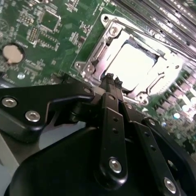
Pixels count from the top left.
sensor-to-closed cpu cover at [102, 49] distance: 16.4 centimetres
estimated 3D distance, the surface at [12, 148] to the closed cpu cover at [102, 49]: 12.7 centimetres
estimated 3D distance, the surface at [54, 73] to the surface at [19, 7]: 7.2 centimetres
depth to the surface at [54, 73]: 18.7 centimetres
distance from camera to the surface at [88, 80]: 18.6 centimetres
